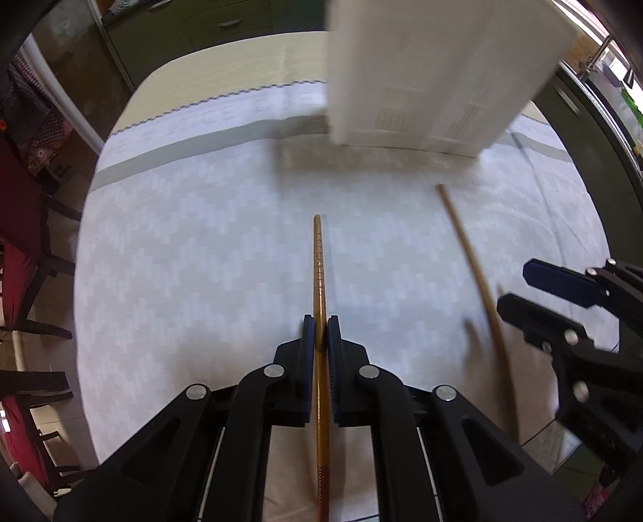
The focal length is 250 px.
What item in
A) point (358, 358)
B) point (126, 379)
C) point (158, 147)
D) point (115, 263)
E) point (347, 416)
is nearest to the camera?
point (347, 416)

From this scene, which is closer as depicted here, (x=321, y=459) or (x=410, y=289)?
(x=321, y=459)

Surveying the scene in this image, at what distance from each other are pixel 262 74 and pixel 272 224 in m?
0.171

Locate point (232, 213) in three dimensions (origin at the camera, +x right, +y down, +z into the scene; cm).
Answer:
(-5.4, -3.1, 14.4)

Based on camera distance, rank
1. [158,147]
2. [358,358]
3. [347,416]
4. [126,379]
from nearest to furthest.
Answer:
[347,416], [358,358], [126,379], [158,147]

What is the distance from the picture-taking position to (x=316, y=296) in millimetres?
130

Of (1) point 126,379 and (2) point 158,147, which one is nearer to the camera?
(1) point 126,379

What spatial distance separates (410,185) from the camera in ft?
0.506

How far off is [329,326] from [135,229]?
5.86 inches

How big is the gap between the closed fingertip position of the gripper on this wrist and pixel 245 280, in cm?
4.8

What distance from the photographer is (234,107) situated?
6.74 inches

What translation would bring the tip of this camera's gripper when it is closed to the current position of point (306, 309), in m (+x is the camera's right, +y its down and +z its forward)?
(-0.006, -0.010, 0.000)

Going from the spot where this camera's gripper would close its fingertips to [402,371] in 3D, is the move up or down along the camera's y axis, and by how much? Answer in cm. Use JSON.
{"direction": "down", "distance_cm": 2.5}

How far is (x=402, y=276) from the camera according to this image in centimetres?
13.8

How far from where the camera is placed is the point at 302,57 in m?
0.198

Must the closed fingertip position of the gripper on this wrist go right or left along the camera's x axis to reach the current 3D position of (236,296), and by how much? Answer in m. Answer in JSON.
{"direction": "left", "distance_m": 0.046}

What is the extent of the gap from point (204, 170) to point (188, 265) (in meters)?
0.069

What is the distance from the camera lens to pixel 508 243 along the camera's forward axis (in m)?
0.147

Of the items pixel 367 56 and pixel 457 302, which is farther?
pixel 457 302

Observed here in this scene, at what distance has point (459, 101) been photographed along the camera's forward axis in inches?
4.26

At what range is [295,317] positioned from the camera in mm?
130

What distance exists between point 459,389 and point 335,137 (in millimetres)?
185

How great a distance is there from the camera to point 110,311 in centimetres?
12.4

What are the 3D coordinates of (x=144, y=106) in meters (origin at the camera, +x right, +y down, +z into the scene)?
(-0.192, -0.172, 0.178)

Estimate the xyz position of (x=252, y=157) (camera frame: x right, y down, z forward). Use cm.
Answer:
(-4.6, -7.3, 15.6)

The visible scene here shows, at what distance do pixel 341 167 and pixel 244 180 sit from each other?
65 mm

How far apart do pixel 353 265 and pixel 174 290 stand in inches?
4.24
